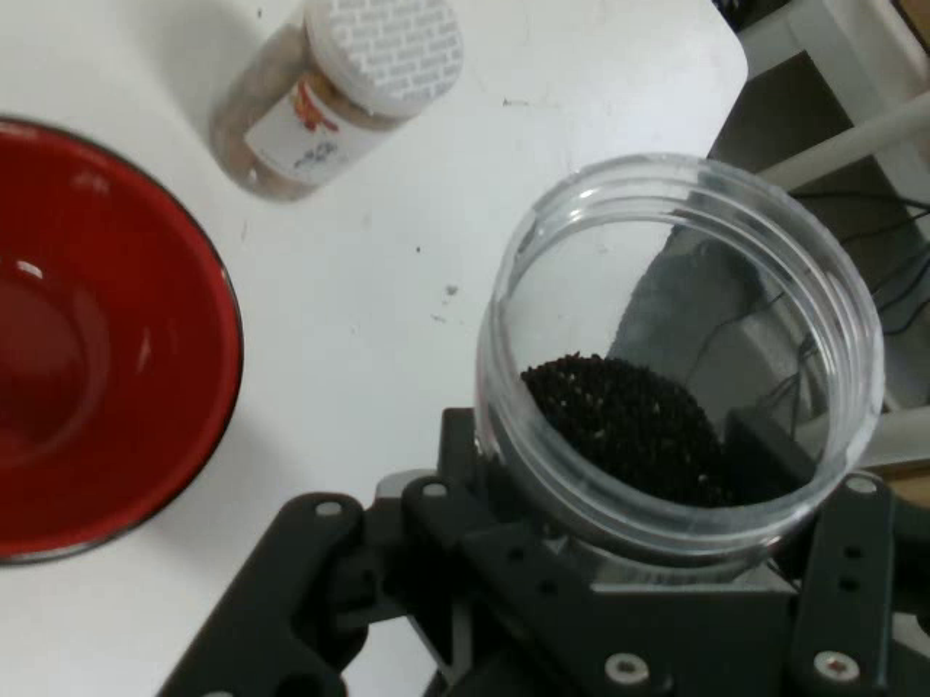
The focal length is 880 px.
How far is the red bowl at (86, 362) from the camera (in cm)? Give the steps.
Actual size ≈ 13.7 cm
Edge pixels: (121, 157), (121, 533)
Size in pixels = 533 − 157 = 376 px
Distance from the camera = focal length × actual size ÷ size in pixels = 880 × 13.7 ÷ 376 = 32.1 cm
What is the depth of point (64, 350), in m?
0.349
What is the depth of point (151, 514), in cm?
30.8
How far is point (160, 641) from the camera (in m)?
0.358
